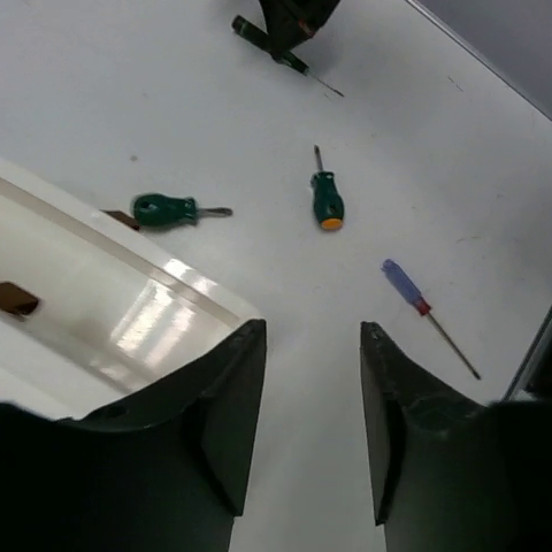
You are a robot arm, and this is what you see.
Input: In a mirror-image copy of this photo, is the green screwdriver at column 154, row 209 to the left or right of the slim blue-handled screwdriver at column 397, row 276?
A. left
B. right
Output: B. right
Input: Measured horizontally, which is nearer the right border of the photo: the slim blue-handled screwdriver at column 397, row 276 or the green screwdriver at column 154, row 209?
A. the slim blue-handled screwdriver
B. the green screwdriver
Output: A. the slim blue-handled screwdriver
